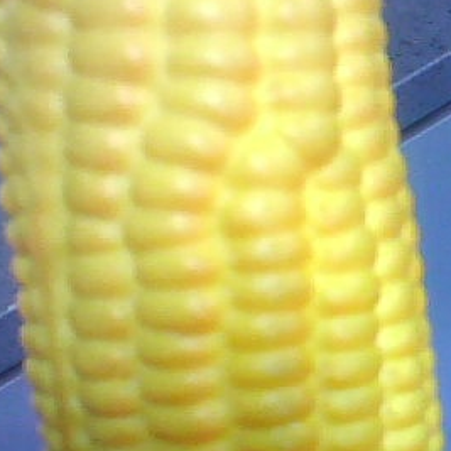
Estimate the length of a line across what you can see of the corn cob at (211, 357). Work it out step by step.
True size ≈ 4.4 cm
Edges: (33, 381), (428, 330)
Apparent size = √((428 - 33)² + (381 - 330)²) = 398 px
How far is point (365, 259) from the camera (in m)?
0.083
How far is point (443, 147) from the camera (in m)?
0.598
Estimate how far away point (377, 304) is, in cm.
8.4
